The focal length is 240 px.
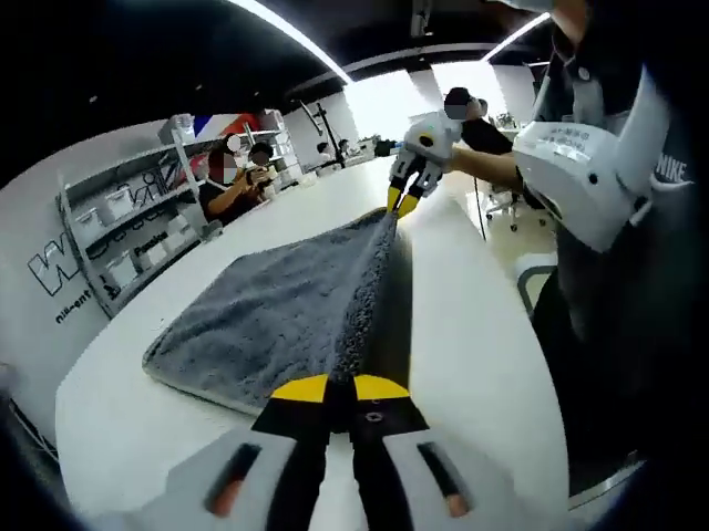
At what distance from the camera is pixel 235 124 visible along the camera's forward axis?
413.1 cm

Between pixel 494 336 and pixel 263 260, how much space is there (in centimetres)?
38.4

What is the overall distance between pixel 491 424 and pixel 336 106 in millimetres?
7395

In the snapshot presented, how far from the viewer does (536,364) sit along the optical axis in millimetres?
116

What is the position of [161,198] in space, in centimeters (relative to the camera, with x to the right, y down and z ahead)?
(-199.8, -74.3, 178.7)

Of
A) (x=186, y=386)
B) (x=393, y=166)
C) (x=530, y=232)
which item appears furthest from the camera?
(x=530, y=232)

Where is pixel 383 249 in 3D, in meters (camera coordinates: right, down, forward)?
(0.037, -0.021, 0.258)

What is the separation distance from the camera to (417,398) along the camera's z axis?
0.447 feet

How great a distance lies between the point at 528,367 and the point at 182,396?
1.094 feet

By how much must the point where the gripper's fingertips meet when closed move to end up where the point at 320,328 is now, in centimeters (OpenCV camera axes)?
(-2.2, 0.0, 6.8)

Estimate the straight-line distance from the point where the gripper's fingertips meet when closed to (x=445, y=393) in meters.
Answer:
0.076

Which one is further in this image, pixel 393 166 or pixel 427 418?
pixel 393 166

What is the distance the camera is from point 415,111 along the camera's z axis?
5.283m

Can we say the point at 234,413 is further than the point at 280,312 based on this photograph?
No

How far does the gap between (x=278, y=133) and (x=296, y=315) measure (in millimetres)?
5925

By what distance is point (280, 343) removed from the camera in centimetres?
19.6

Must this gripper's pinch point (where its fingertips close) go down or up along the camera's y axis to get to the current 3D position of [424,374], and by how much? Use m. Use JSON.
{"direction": "down", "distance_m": 0.026}

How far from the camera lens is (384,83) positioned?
16.478 feet

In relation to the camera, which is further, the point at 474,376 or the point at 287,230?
the point at 287,230

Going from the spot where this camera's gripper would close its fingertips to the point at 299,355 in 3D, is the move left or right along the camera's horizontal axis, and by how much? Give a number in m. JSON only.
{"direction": "left", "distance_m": 0.037}

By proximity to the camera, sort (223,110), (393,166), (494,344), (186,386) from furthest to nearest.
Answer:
(223,110) > (393,166) > (186,386) > (494,344)

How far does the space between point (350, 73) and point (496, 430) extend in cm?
699.3

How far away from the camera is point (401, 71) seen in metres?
4.712

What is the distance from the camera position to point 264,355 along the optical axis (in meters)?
0.188

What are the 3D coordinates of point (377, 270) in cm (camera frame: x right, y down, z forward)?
(2.5, 0.2, 21.8)

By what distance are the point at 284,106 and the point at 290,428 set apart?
23.792 ft

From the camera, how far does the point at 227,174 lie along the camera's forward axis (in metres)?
1.459
